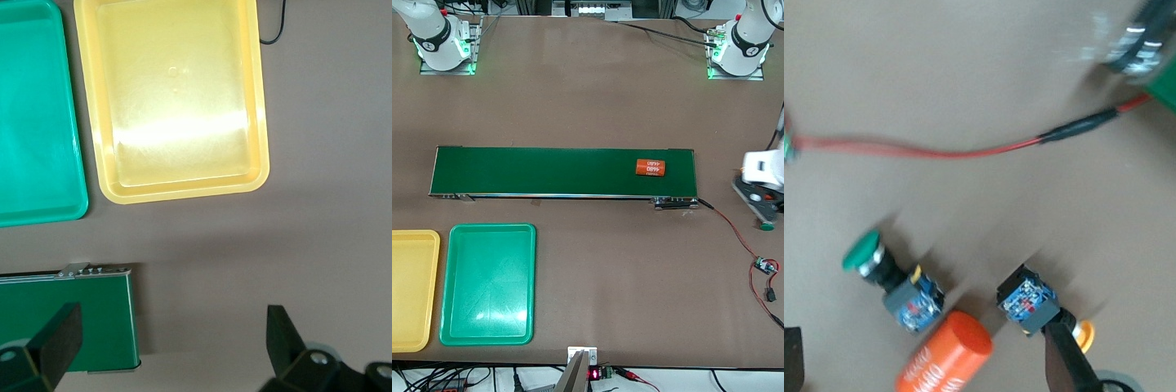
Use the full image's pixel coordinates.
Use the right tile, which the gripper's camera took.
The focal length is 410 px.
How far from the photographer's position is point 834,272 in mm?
349

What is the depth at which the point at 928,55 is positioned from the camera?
0.295 m

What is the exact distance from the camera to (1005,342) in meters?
0.370

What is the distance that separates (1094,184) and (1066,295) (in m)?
0.099

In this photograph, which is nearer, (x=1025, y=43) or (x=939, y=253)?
(x=1025, y=43)

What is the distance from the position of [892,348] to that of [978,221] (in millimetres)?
145

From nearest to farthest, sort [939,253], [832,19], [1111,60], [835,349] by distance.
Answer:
[1111,60]
[832,19]
[939,253]
[835,349]

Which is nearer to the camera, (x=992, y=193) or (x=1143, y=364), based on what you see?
(x=992, y=193)

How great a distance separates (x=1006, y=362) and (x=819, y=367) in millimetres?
173

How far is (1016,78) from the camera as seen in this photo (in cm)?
30.0

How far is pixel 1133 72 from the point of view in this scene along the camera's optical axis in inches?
9.40

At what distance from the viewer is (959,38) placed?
11.46 inches

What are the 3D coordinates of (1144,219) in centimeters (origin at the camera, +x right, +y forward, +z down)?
(12.9, 33.2, 1.8)

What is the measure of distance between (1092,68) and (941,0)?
0.118 metres

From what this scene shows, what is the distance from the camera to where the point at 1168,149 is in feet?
1.034

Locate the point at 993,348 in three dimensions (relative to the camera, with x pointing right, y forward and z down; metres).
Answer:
(0.012, 0.372, 0.135)

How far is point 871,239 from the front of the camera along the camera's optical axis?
1.037 feet

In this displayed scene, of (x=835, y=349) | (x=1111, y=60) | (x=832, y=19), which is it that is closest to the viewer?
(x=1111, y=60)

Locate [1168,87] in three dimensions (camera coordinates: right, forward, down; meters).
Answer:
(0.107, 0.238, -0.062)

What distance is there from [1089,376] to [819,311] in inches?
11.85

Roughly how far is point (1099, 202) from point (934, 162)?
133mm

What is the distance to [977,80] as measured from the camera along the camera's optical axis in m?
0.300

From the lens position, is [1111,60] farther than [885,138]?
No
